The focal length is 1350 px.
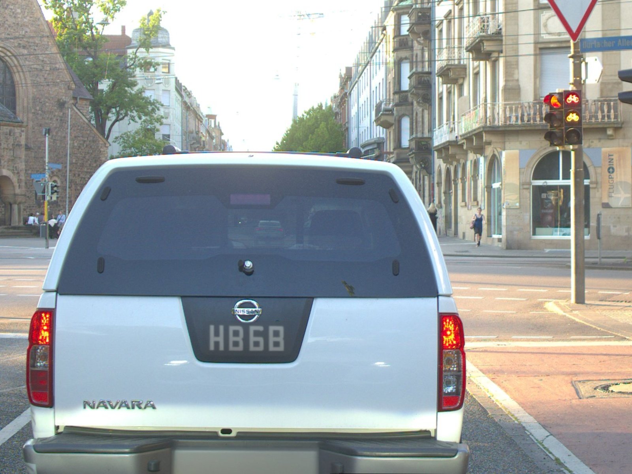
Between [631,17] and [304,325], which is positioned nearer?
[304,325]

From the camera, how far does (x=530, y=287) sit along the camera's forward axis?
24238mm

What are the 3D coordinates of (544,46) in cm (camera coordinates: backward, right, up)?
(-5132, 867, 720)

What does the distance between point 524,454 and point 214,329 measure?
3917 millimetres

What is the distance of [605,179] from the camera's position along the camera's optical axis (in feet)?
165

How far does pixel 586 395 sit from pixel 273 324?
242 inches

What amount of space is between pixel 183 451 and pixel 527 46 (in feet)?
156

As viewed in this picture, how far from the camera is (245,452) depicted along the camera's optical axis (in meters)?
5.27

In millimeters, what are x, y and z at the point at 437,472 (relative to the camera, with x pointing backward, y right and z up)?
(-5141, 462, -888)

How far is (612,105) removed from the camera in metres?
49.8

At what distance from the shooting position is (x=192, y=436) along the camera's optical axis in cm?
530

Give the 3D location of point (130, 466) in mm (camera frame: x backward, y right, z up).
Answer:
(-5189, -712, -873)

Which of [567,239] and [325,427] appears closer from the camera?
[325,427]

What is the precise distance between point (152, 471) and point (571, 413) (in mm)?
5453

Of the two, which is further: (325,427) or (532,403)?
(532,403)

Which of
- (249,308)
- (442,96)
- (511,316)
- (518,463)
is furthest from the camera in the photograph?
(442,96)

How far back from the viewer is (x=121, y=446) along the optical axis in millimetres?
5231

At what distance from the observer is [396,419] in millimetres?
5232

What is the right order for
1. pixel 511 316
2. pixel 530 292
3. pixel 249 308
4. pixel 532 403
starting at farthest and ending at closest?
1. pixel 530 292
2. pixel 511 316
3. pixel 532 403
4. pixel 249 308

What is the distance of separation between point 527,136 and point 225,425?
47224mm

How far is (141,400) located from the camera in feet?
17.2

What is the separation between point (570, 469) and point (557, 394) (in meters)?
2.84

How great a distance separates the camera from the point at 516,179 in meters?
51.9
